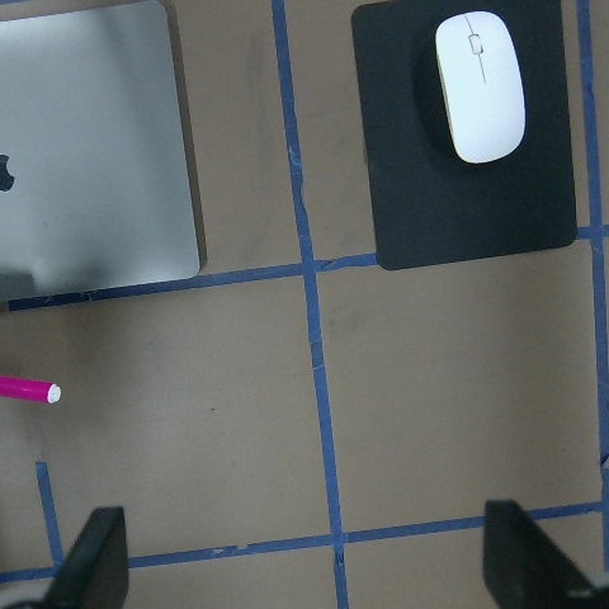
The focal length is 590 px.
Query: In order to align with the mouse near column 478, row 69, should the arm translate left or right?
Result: right
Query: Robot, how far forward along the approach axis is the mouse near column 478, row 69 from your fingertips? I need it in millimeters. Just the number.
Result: 308
